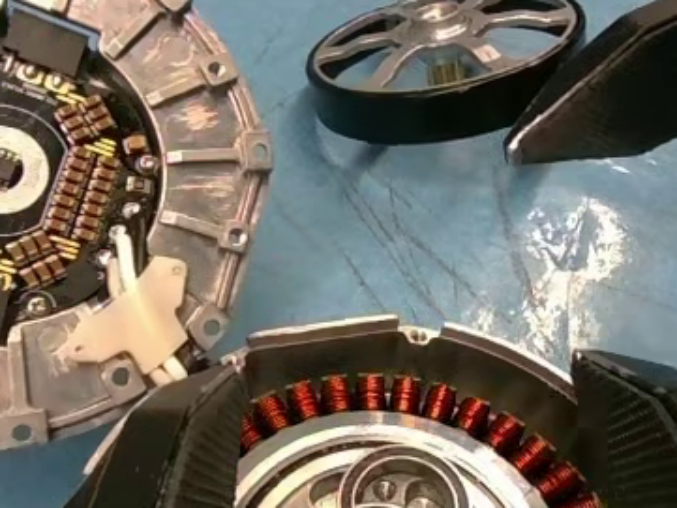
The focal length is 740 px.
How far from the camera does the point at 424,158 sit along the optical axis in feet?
0.719

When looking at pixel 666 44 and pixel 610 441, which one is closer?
pixel 610 441

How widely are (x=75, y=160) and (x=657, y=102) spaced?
105 millimetres

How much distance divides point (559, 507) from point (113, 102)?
0.105 metres

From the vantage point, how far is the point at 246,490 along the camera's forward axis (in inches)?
4.57

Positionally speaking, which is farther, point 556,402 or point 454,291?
point 454,291

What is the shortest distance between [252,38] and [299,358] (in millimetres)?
163

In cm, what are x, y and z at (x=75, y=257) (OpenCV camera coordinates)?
(-4.6, 0.1, 12.8)

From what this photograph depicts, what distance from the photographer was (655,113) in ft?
0.447

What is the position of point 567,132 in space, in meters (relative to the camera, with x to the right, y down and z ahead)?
(0.040, -0.021, 0.131)

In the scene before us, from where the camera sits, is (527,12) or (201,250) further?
(527,12)

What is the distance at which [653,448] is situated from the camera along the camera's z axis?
8.4 cm

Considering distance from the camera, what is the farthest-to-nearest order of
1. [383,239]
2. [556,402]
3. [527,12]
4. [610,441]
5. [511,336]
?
[527,12], [383,239], [511,336], [556,402], [610,441]

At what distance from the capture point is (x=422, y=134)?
7.67 inches

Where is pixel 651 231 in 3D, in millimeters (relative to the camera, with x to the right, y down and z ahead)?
(84, -6, 198)

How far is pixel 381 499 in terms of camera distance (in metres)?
0.114

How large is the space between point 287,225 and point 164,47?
71 mm

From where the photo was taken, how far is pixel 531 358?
0.128 meters

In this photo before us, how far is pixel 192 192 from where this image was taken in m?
0.134

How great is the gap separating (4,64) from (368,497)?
0.097 metres

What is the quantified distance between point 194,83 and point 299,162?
0.083 m

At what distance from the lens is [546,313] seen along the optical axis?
17.8cm

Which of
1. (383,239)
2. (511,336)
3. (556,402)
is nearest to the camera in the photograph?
(556,402)
